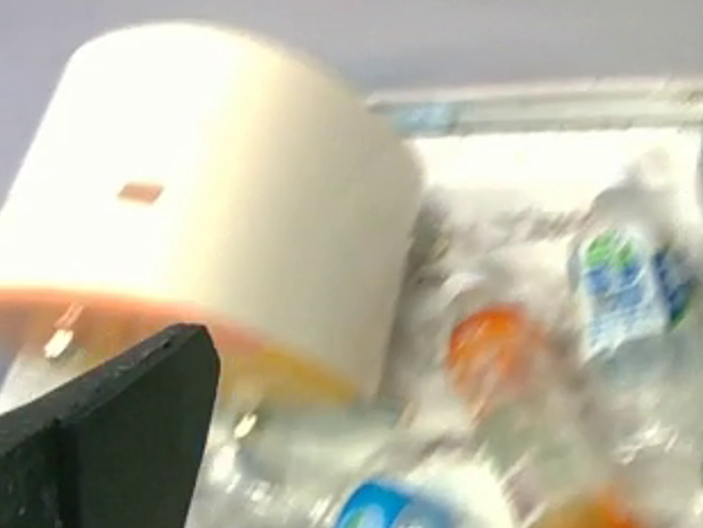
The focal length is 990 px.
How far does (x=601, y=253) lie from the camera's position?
0.558 metres

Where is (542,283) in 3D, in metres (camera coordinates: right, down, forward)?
(0.129, 0.013, 0.653)

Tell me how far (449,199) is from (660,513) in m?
0.288

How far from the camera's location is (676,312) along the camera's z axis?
52.7cm

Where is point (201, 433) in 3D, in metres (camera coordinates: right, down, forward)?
(-0.021, 0.024, 0.148)

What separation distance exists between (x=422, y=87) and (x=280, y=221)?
0.284 m

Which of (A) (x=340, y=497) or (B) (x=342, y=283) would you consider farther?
(A) (x=340, y=497)

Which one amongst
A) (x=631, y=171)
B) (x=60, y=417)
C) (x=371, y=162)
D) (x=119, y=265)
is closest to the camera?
(x=60, y=417)

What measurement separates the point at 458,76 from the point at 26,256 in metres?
0.351

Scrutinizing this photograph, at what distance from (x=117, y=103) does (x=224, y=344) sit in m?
0.147

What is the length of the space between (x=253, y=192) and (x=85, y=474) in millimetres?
435

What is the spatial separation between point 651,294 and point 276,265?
0.673 feet

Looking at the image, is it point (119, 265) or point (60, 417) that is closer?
point (60, 417)

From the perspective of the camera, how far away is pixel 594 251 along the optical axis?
561mm

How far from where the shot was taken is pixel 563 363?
0.595 metres

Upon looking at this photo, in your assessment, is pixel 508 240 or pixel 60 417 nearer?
pixel 60 417

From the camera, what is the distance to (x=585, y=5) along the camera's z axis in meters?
0.611

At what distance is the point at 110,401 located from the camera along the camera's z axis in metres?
0.118

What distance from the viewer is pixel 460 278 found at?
2.283ft

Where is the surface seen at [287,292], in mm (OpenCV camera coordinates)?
(-32, 15, 544)

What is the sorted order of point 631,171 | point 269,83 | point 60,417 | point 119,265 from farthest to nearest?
point 631,171 > point 269,83 > point 119,265 > point 60,417

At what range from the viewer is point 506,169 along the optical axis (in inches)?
28.08

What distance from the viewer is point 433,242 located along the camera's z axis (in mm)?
726
